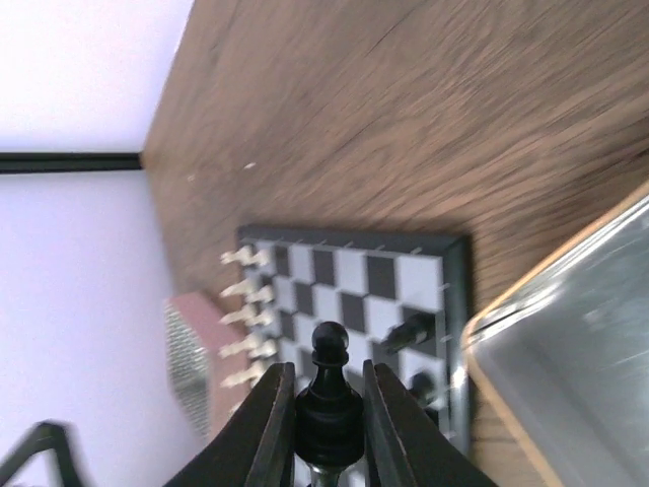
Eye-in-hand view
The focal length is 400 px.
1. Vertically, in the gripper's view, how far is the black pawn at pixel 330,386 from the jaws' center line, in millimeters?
2 mm up
